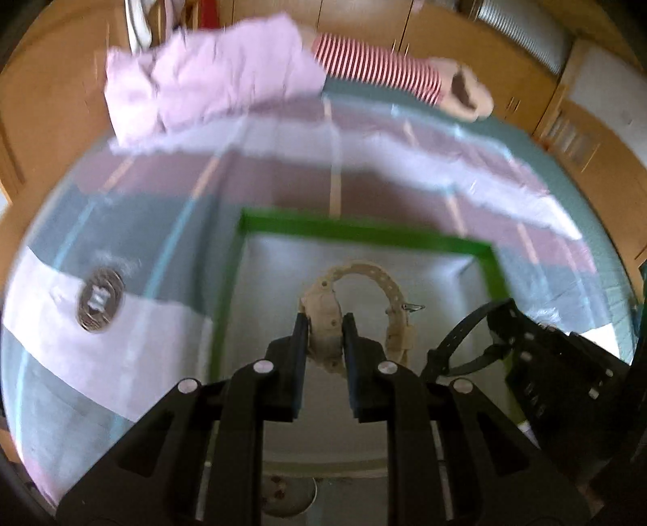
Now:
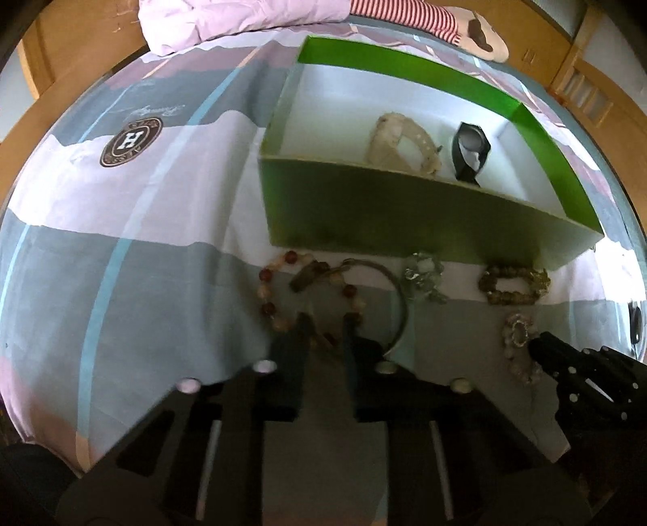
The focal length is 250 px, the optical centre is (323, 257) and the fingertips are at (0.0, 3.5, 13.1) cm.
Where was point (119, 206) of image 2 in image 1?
[105, 381]
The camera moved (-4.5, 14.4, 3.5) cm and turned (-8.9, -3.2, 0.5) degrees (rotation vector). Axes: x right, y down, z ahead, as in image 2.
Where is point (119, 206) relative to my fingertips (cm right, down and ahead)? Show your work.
Same point in image 1: (105, 381)
Lens distortion: too large to triangulate
Depth by eye ≈ 14.9 cm
Right of the camera ≈ -16.6 cm
Down from the camera ≈ -4.1 cm
From the fingertips = (right, down, depth) - fingertips = (-16.6, -4.1, 14.9) - (0.0, 3.5, 13.1) = (-16.6, -7.6, 1.8) cm
If I closed now, would that point be between the fingertips? no
